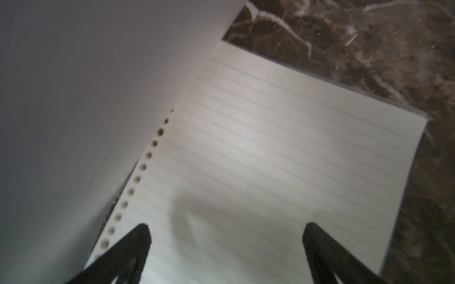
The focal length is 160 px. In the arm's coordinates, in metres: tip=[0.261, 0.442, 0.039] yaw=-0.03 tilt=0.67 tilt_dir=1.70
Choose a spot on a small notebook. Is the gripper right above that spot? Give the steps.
Small notebook: pixel (274, 151)
Going straight down, the gripper lands at: (230, 221)
Offset right in the picture: about 0.033 m
Offset up in the picture: about 0.048 m
Picture right, in the arm's axes = (cos(yaw), sin(yaw)) = (cos(-0.03), sin(-0.03)) = (1.000, -0.030)
Picture up, in the arm's axes = (-sin(yaw), cos(yaw)) = (0.030, 1.000)
Move = offset right * picture right + offset up * picture up = 0.033 * (1.000, -0.030) + 0.048 * (0.030, 1.000) = (0.034, 0.047) m
Goal = tip + move = (0.261, 0.442) + (0.034, 0.047) = (0.295, 0.489) m
Length of the move = sqrt(0.034^2 + 0.047^2) = 0.058 m
Lined up (within 0.02 m)? 0.058 >= 0.02, so no
